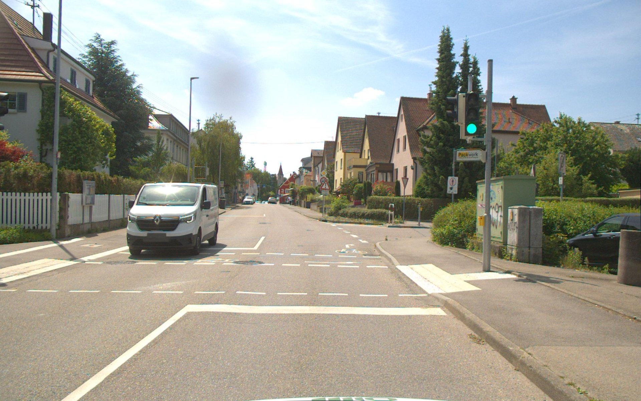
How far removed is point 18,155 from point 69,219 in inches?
333

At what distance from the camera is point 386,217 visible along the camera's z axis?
119 ft

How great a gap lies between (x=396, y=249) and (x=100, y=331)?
11841 mm

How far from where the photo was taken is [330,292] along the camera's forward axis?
9490 mm

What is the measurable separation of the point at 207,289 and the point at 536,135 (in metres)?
38.7

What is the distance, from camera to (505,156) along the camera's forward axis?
43690 mm

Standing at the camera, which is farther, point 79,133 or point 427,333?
point 79,133

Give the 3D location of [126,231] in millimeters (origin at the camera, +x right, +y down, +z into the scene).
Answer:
(-8710, 1432, 23581)

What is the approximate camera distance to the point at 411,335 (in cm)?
650

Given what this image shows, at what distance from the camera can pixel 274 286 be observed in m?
10.0

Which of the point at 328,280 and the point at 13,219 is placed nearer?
the point at 328,280

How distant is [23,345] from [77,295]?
3.26m

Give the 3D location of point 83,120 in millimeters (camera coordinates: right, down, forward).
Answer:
(-13338, -4041, 29655)

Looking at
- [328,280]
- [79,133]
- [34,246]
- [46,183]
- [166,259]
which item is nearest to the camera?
[328,280]

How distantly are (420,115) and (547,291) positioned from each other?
43.9 metres

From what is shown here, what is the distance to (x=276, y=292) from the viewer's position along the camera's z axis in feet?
31.0

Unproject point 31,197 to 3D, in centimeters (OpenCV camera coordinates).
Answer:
(-948, 2, 1739)

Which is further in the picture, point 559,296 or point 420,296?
point 420,296

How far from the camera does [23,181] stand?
1782 centimetres

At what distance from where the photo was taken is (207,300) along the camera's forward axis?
28.6 ft

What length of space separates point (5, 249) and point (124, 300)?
1006 centimetres

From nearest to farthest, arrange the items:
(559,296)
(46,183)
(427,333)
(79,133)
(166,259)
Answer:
(427,333)
(559,296)
(166,259)
(46,183)
(79,133)

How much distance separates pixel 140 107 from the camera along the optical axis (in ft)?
155
